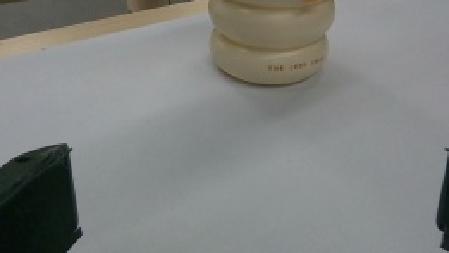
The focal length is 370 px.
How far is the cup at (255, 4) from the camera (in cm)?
29.0
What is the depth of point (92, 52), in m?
0.354
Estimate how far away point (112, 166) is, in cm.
23.0
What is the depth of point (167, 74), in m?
0.323
